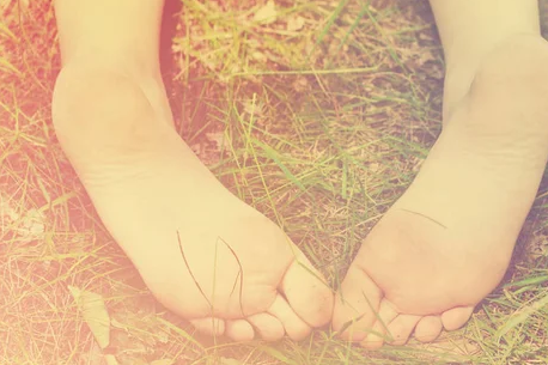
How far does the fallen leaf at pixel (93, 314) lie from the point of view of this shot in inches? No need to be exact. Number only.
23
